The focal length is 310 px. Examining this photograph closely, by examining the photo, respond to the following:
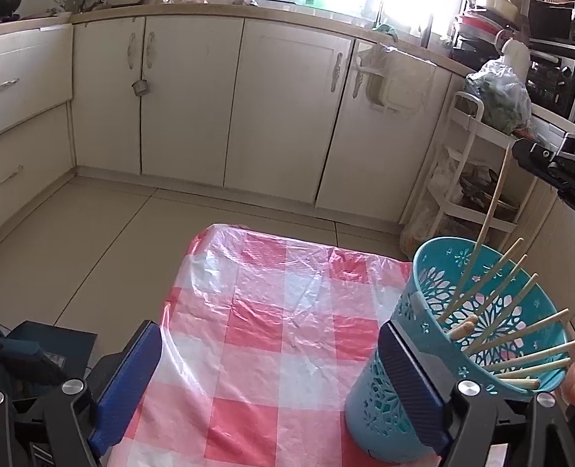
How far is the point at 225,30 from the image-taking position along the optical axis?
0.853m

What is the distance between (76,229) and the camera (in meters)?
0.936

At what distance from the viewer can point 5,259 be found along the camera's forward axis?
2.377 feet

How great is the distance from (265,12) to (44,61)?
818 millimetres

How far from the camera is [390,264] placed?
0.417 m

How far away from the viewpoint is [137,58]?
2.920ft

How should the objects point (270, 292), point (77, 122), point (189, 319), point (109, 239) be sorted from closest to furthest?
point (189, 319) < point (270, 292) < point (109, 239) < point (77, 122)

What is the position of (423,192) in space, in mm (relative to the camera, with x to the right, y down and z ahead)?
(512, -155, 1069)

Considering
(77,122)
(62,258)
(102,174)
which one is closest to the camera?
(62,258)

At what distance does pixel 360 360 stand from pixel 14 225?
1.262 m

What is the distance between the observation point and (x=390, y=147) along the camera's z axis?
1061 millimetres

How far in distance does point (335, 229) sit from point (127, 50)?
1.088 m

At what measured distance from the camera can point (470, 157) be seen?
39.90 inches

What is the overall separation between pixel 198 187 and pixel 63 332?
784mm

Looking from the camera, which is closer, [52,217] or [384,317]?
[384,317]

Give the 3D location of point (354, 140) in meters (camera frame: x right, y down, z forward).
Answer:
(0.246, -0.336, 1.059)

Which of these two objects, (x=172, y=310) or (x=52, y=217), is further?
(x=52, y=217)

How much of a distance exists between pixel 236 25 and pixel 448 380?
1.088 meters

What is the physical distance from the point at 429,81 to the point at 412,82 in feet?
0.200

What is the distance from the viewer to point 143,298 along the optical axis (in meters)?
0.792

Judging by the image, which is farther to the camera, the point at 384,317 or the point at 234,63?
the point at 234,63

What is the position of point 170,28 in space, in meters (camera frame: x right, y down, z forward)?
(-0.393, -0.722, 0.839)

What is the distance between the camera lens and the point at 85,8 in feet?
3.294
